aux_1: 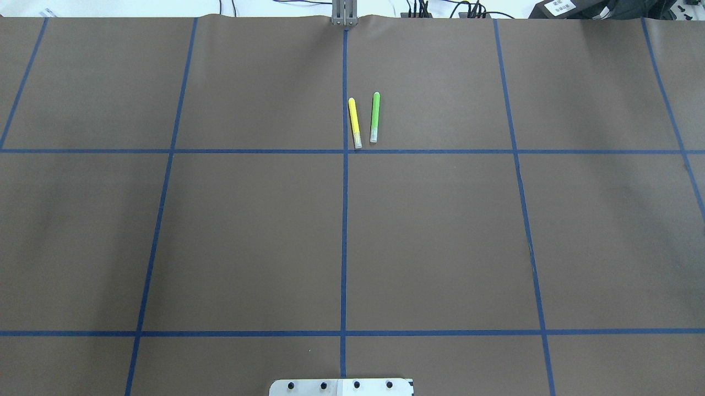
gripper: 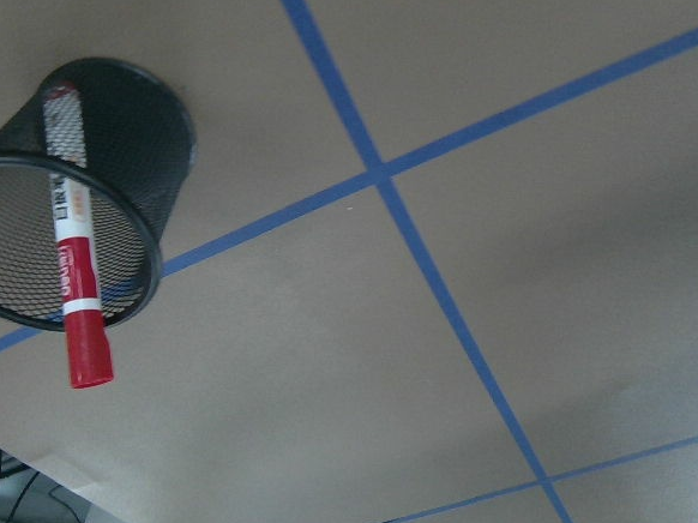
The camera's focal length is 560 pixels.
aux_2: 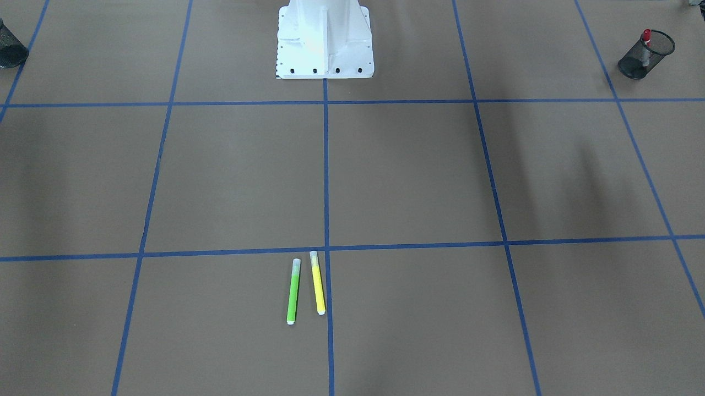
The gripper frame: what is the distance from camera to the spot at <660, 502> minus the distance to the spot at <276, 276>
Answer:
23.8 cm.
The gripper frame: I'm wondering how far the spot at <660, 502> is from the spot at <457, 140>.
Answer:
52.8 cm.
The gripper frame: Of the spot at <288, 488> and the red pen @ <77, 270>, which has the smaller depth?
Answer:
The red pen @ <77, 270>.
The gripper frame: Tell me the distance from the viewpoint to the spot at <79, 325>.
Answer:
24.0 cm.
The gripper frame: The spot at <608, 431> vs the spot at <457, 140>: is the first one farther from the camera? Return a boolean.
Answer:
True
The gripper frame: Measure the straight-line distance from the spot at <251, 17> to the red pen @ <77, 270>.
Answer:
14.8 cm.
